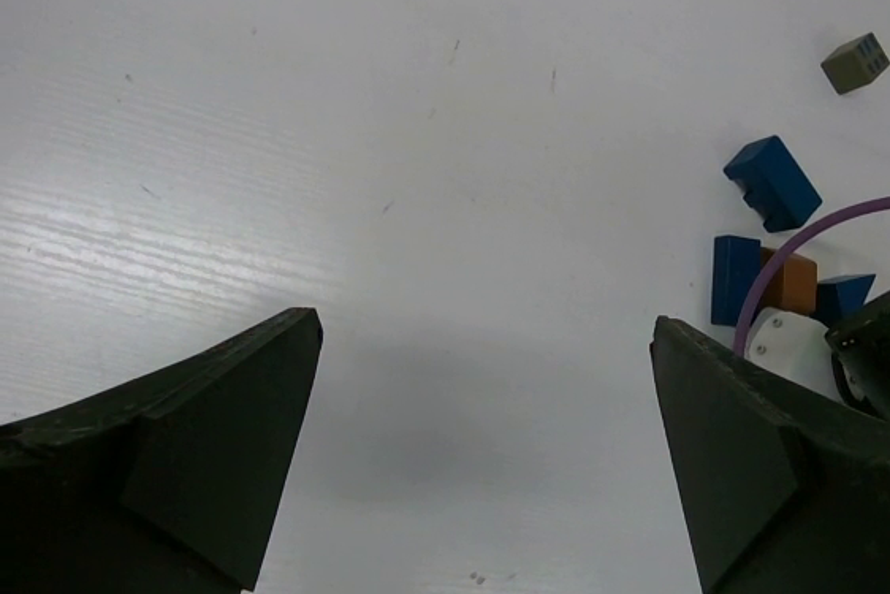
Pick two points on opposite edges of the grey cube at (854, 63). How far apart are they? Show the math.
Physical size ≈ 3.4 cm
Edge pixels: (844, 45), (867, 85)
Size in pixels = √((867 - 844)² + (85 - 45)²) = 46 px
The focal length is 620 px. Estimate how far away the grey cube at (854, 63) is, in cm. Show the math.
Depth = focal length · physical size / size in pixels = 620 · 3.4 / 46 = 45.8 cm
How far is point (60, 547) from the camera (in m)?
0.065
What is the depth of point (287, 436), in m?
0.131
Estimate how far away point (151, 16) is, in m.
0.307
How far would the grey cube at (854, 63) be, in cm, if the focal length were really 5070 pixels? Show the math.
Depth = focal length · physical size / size in pixels = 5070 · 3.4 / 46 = 374.7 cm
